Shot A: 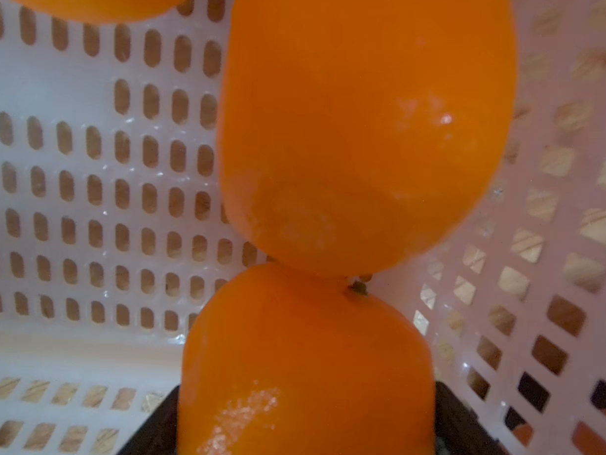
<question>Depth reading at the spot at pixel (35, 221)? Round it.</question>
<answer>12 cm</answer>
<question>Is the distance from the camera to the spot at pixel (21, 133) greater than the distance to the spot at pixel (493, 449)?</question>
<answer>Yes</answer>
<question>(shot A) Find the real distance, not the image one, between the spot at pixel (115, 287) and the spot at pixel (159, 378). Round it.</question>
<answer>4 cm</answer>
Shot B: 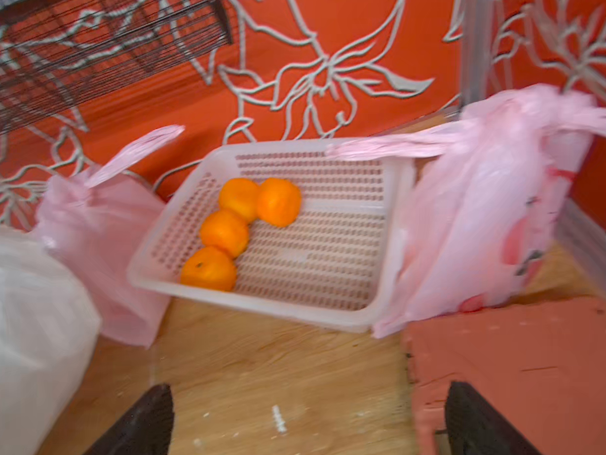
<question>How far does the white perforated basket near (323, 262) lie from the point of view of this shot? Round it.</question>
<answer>49 cm</answer>
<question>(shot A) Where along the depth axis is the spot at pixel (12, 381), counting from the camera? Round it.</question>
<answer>13 cm</answer>
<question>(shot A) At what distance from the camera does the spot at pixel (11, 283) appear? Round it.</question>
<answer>13 cm</answer>
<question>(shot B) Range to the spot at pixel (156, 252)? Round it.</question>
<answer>48 cm</answer>
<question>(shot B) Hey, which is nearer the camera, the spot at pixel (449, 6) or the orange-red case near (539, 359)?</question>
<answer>The orange-red case near (539, 359)</answer>
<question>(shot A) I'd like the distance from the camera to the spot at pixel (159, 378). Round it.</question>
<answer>14 cm</answer>
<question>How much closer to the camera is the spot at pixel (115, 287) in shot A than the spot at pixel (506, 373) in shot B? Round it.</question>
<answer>15 cm</answer>
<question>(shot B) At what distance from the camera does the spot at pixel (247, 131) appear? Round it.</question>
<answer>65 cm</answer>
